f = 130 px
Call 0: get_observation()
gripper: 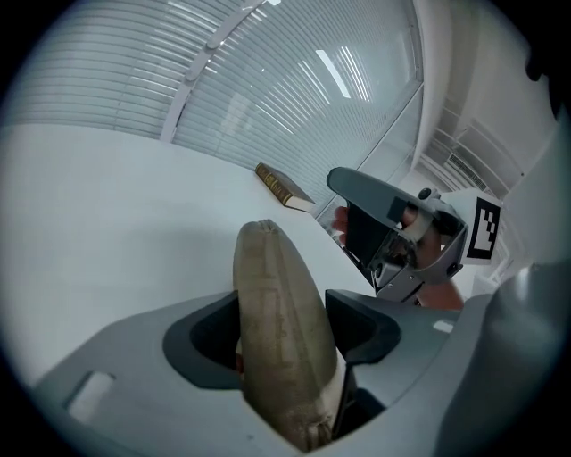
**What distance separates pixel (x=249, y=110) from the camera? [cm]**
34.8

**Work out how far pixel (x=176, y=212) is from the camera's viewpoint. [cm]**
16.3

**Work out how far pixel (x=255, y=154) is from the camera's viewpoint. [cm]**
48.2

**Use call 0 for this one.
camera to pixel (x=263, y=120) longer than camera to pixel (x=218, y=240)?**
Yes.

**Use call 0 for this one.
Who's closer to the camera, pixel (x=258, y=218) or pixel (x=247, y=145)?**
pixel (x=258, y=218)

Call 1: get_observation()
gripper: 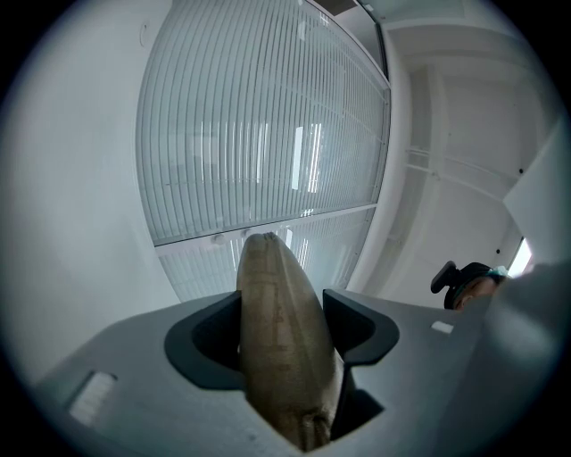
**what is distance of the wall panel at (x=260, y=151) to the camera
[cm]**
39.0

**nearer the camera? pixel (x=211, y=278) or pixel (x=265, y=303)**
pixel (x=265, y=303)

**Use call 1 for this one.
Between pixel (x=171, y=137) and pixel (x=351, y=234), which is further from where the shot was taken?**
pixel (x=351, y=234)

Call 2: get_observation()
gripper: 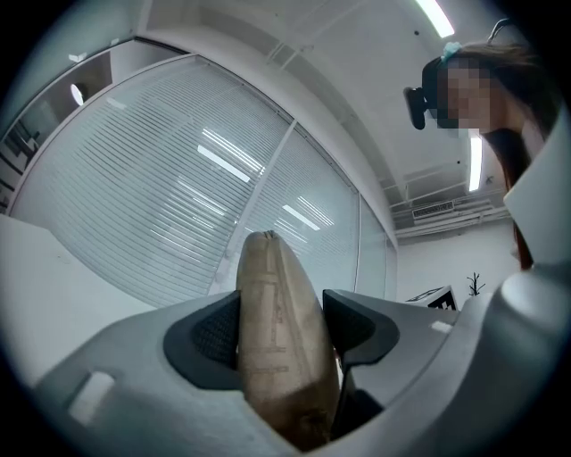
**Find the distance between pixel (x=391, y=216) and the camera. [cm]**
264.2

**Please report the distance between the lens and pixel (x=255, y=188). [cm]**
65.4

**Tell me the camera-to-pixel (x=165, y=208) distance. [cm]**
40.6

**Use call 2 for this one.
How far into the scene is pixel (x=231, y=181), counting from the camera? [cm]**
59.9

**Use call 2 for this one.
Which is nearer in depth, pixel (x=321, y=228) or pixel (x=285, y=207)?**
pixel (x=285, y=207)

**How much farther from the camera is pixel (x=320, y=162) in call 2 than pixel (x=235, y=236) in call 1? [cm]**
73.7

